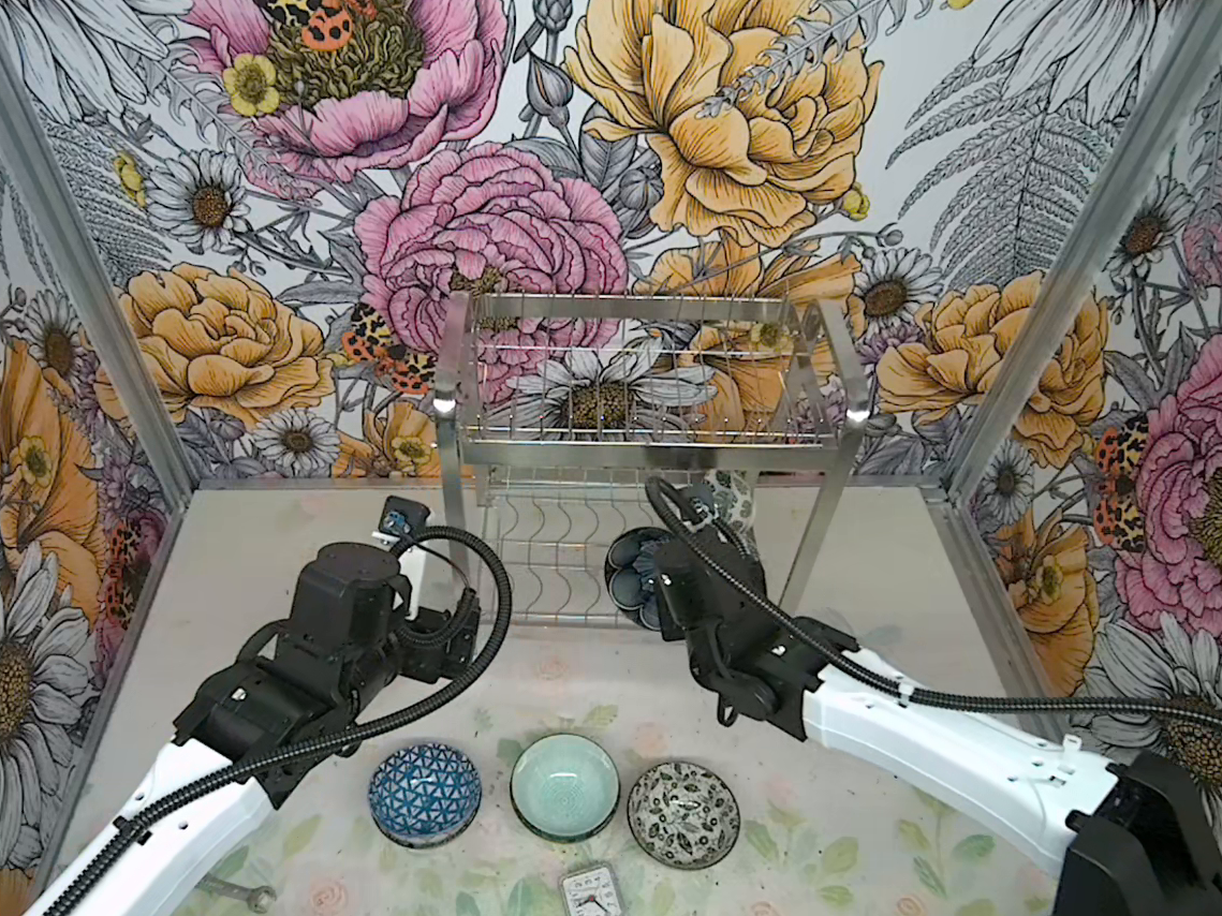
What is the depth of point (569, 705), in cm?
100.1
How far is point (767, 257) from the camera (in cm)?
100.2
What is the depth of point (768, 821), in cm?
90.5
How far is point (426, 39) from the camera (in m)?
0.816
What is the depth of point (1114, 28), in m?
0.819
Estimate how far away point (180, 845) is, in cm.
45.1
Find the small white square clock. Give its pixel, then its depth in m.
(593, 901), 0.826 m
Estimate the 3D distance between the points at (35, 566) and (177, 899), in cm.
59.9
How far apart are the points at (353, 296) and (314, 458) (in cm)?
29.5
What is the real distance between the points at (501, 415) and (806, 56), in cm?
56.0
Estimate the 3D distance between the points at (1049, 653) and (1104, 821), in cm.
74.1
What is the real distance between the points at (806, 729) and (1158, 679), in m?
0.574
